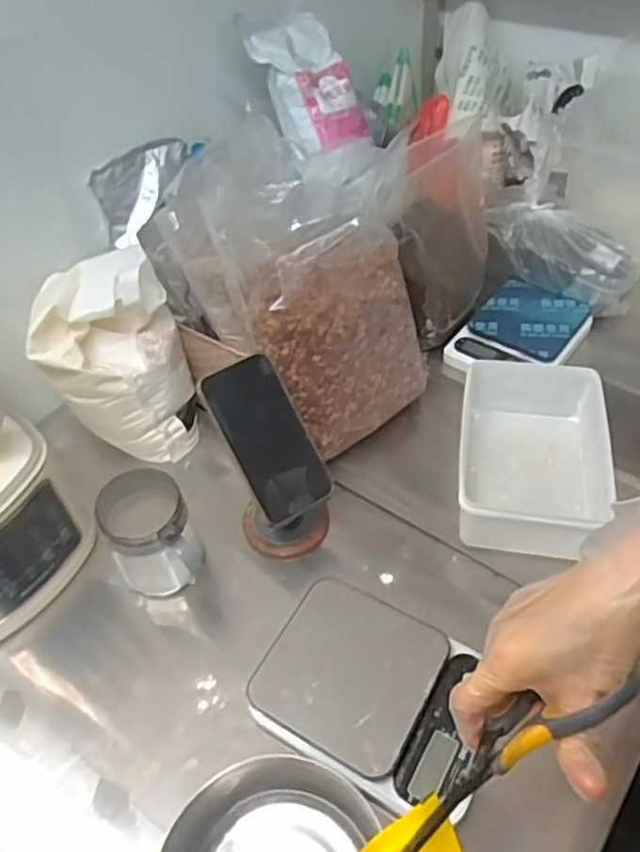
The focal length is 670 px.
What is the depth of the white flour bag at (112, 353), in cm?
76.3
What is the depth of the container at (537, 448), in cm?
72.7
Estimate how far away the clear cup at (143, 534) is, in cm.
66.5
